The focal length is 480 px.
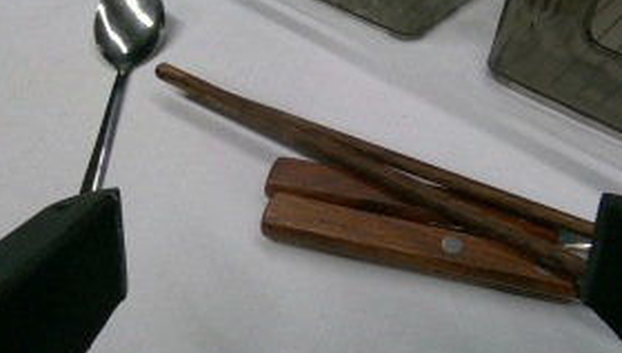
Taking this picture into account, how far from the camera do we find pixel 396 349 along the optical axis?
13.8 centimetres

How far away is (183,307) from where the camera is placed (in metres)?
0.149

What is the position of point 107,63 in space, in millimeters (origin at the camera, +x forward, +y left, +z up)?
(238, 101, 57)

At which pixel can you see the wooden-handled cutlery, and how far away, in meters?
(412, 225), 0.156 meters

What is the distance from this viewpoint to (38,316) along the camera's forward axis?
64mm

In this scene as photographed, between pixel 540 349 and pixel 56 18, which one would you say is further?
pixel 56 18

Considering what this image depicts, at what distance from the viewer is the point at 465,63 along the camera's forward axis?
225 millimetres

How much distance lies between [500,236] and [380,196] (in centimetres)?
3.9

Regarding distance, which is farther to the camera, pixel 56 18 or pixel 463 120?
pixel 56 18

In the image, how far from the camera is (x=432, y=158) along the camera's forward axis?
0.611 ft

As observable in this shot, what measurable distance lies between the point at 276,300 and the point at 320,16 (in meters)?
0.164

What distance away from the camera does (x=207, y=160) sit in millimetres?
190

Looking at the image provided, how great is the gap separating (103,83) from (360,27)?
130 mm

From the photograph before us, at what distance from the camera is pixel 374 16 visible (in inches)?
9.54

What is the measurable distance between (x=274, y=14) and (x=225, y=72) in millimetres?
54

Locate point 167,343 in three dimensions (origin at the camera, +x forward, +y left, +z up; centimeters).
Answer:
(14.2, 4.2, -4.9)

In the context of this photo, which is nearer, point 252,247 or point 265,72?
point 252,247

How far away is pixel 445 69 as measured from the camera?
0.222 meters
